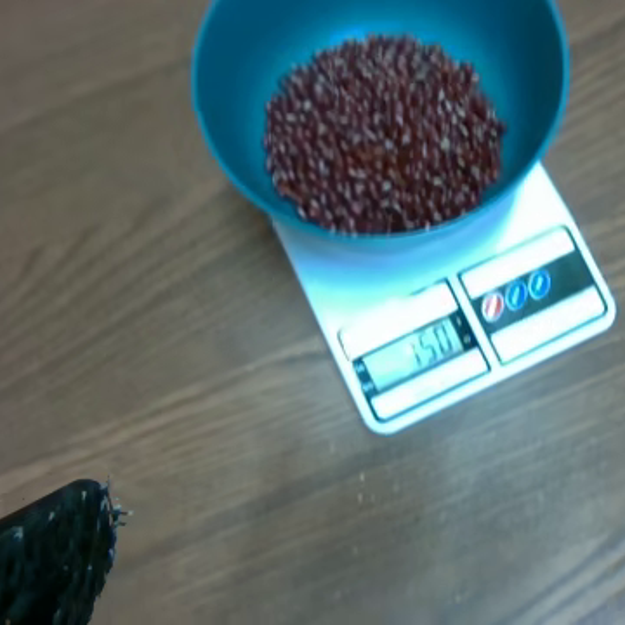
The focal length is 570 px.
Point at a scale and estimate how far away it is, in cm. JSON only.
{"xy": [448, 313], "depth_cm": 30.9}
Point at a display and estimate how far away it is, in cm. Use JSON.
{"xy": [429, 346], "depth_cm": 30.8}
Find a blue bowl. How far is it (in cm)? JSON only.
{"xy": [264, 35], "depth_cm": 29.1}
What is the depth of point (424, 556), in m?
0.302
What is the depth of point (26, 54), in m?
0.377
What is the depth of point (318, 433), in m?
0.317
